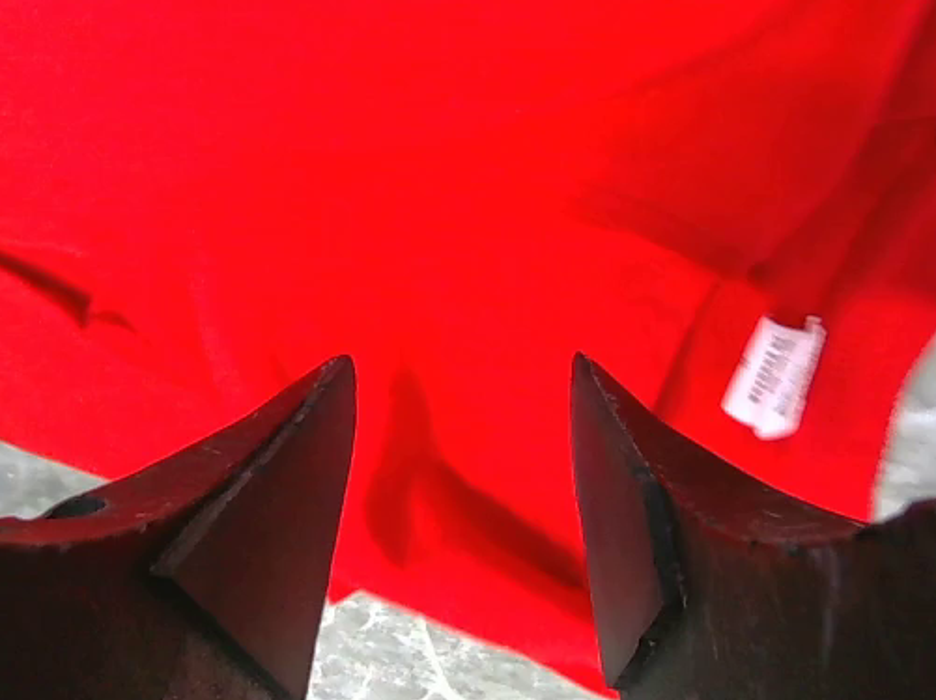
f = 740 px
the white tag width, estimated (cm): 1.6
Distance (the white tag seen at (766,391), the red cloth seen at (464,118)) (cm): 9.8
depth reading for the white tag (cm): 17.8
